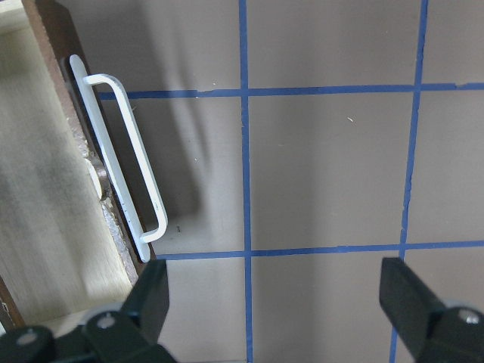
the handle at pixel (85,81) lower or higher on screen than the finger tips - Higher
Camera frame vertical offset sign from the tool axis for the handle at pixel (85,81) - Up
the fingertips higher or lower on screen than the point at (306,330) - Higher
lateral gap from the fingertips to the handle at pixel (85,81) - 161 mm left
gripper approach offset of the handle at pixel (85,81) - 176 mm
